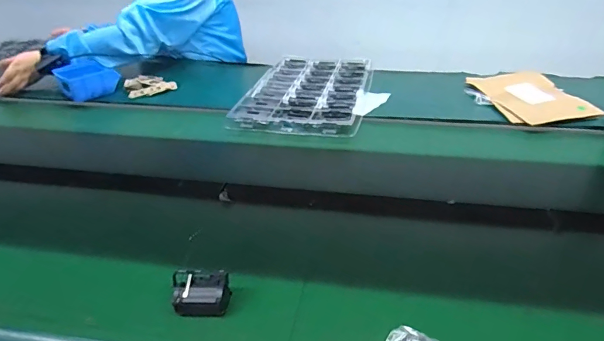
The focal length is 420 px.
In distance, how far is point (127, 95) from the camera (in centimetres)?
109.9

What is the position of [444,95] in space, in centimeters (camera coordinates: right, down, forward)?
(35.8, -18.7, 104.5)

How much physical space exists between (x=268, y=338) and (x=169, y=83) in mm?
774

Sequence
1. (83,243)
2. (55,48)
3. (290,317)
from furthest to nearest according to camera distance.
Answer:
(55,48) > (83,243) > (290,317)

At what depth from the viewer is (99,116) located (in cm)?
107.0

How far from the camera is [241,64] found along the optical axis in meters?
1.42

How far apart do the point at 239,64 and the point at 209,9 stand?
215 millimetres

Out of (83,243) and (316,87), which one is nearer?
(83,243)

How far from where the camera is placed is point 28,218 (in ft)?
2.62

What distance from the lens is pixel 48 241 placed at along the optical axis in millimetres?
796

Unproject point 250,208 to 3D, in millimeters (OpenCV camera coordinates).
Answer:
(-89, 66, 748)

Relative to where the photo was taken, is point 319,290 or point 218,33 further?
point 218,33

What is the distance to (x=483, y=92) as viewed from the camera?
40.62 inches

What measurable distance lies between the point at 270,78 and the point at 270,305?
712 mm

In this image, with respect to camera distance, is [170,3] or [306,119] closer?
[306,119]

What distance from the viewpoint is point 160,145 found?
1074 millimetres

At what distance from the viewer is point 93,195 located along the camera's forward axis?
2.690ft

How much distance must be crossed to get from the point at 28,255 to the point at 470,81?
1.01 meters

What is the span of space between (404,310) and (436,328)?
0.04 m

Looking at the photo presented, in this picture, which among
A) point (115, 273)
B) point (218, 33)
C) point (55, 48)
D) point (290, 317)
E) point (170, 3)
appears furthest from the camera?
point (218, 33)

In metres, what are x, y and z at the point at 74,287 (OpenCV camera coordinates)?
(-0.309, 0.159, 0.601)

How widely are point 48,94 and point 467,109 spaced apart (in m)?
1.02

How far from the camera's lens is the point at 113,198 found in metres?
0.82
